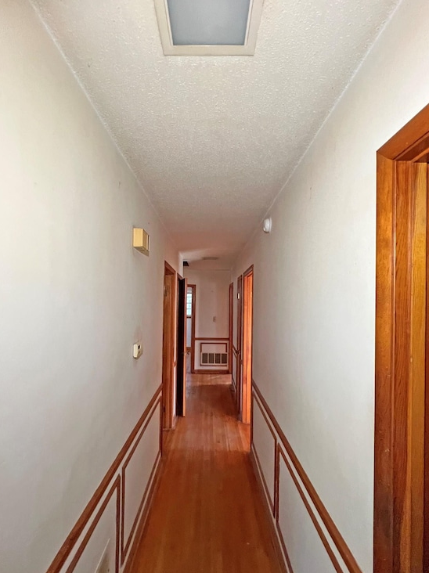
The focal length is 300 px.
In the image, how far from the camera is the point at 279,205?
7.02 ft

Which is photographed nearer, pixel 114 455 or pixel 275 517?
pixel 114 455

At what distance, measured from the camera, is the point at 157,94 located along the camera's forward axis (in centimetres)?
112

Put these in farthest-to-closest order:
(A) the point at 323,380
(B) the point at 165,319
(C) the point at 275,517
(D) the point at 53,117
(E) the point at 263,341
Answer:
1. (B) the point at 165,319
2. (E) the point at 263,341
3. (C) the point at 275,517
4. (A) the point at 323,380
5. (D) the point at 53,117

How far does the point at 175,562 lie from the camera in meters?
1.75

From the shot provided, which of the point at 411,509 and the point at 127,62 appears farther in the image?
the point at 127,62

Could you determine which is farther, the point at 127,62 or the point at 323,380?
the point at 323,380

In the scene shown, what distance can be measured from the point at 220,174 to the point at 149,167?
1.39 feet

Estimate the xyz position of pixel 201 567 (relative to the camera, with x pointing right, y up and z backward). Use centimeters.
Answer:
(-8, -172, -172)

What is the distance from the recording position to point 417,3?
2.40 ft

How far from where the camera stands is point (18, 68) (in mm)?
723

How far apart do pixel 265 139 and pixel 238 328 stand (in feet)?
12.1

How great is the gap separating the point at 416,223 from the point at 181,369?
3.87 metres

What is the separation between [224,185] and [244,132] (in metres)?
0.63

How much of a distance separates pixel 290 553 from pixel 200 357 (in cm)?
537

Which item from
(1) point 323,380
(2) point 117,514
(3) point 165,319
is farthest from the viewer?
(3) point 165,319

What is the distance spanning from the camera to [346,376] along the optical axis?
3.41ft

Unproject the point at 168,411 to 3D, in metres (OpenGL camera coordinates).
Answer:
(-0.59, -1.59, -3.68)

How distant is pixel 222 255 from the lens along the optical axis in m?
5.07

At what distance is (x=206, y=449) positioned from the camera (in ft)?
10.6

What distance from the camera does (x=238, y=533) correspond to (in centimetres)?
201

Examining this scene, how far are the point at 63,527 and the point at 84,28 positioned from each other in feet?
4.96

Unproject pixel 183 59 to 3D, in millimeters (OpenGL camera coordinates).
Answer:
(-98, 703, -960)
